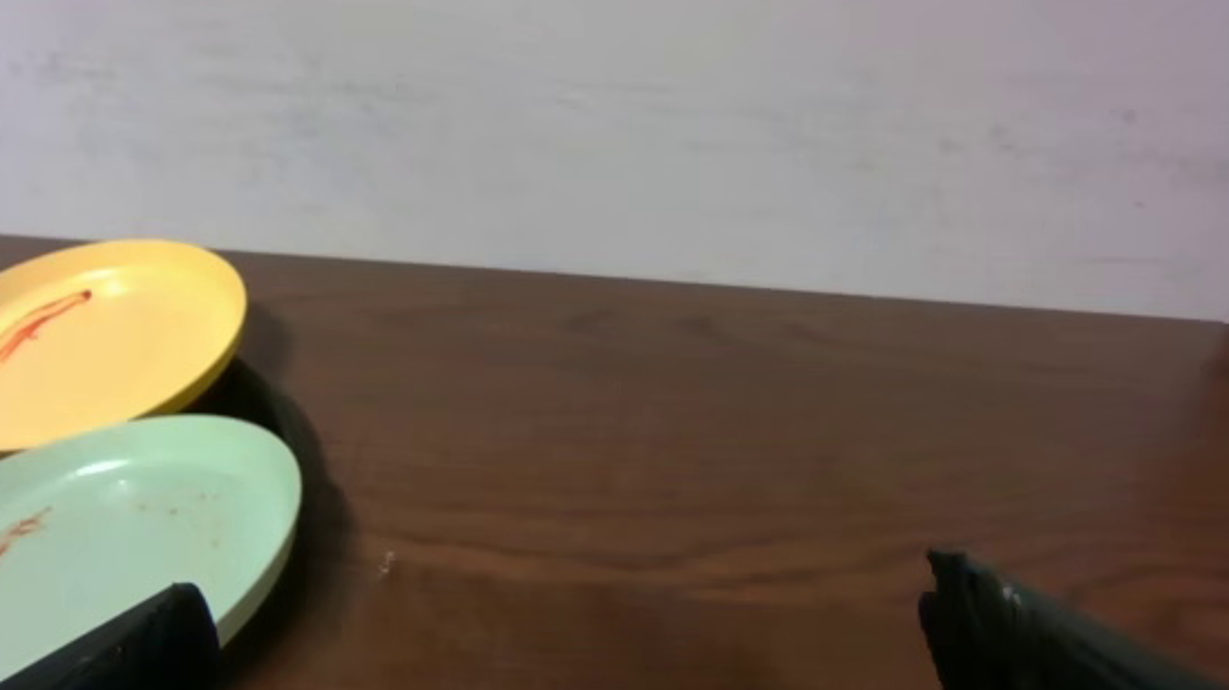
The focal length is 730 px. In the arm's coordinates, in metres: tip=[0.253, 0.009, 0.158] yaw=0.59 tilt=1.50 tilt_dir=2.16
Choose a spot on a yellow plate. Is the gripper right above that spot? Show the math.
Yellow plate: pixel (68, 345)
Going straight down, the gripper lands: below the image
Error right in the image ≈ -0.279 m
Error up in the image ≈ 0.308 m
Image right, in the arm's axes = (cos(yaw), sin(yaw)) = (cos(0.59), sin(0.59)) = (0.831, 0.556)
Image up, in the arm's axes = (-sin(yaw), cos(yaw)) = (-0.556, 0.831)
Move = error right × image right + error up × image up = -0.279 × (0.831, 0.556) + 0.308 × (-0.556, 0.831) = (-0.403, 0.101) m
New position = tip + move = (0.253, 0.009) + (-0.403, 0.101) = (-0.150, 0.110) m
Distance to move = √((-0.403)² + 0.101²) = 0.415 m
Lined up (within 0.02 m)? 0.415 ≥ 0.02, so no
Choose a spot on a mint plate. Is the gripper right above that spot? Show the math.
Mint plate: pixel (45, 550)
Going straight down, the gripper lands: below the image
Error right in the image ≈ -0.208 m
Error up in the image ≈ 0.161 m
Image right, in the arm's axes = (cos(yaw), sin(yaw)) = (cos(0.59), sin(0.59)) = (0.831, 0.556)
Image up, in the arm's axes = (-sin(yaw), cos(yaw)) = (-0.556, 0.831)
Move = error right × image right + error up × image up = -0.208 × (0.831, 0.556) + 0.161 × (-0.556, 0.831) = (-0.262, 0.018) m
New position = tip + move = (0.253, 0.009) + (-0.262, 0.018) = (-0.009, 0.027) m
Distance to move = √((-0.262)² + 0.018²) = 0.263 m
Lined up (within 0.02 m)? 0.263 ≥ 0.02, so no
